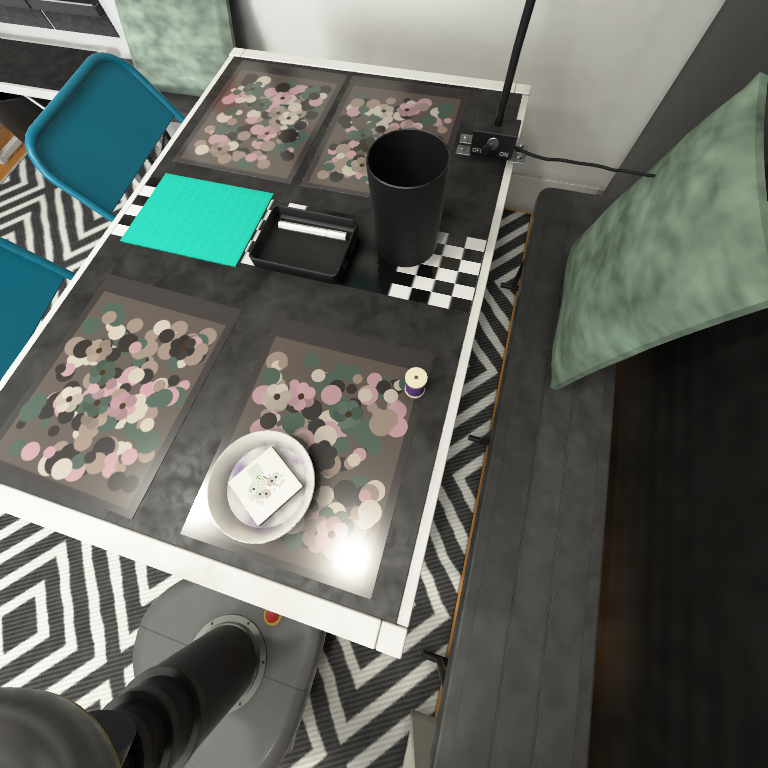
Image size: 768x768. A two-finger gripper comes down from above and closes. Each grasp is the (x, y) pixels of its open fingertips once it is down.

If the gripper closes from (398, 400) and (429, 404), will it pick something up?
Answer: No

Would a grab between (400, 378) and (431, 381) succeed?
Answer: Yes

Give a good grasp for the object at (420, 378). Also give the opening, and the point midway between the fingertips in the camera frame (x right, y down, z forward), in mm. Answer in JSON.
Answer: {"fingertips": [[398, 382], [432, 387]], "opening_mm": 51, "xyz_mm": [48, 2, 519]}

